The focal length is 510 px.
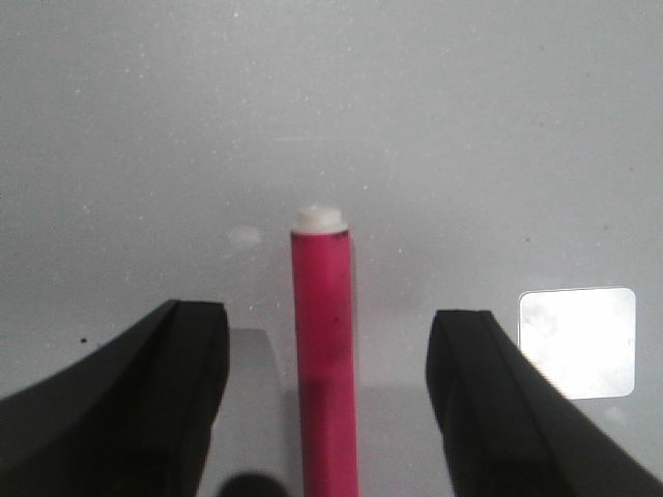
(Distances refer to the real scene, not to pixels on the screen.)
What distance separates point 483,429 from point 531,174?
87 mm

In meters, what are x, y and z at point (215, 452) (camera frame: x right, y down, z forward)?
(-0.035, 0.069, 0.155)

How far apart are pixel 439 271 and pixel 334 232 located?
0.113 ft

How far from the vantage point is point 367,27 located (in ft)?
0.464

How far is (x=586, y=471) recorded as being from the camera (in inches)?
2.66

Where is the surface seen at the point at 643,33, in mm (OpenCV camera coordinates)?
(85, -52, 139)

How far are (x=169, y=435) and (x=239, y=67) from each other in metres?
0.102

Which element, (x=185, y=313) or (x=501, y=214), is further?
(x=501, y=214)

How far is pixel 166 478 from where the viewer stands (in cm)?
7.3

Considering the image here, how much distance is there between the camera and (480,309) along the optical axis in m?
0.149

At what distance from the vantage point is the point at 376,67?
142 millimetres

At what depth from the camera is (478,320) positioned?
0.106m

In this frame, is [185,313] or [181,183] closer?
[185,313]

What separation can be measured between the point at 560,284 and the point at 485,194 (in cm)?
3.4

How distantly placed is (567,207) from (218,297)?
0.341 feet

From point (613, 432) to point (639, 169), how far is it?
0.077 meters

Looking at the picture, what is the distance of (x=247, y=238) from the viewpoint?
149 mm

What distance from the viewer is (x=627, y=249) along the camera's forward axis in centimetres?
14.5

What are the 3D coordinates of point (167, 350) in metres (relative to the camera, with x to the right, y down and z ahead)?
(-0.031, 0.023, 0.094)

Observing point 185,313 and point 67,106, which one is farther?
point 67,106

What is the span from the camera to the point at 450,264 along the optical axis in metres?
0.147
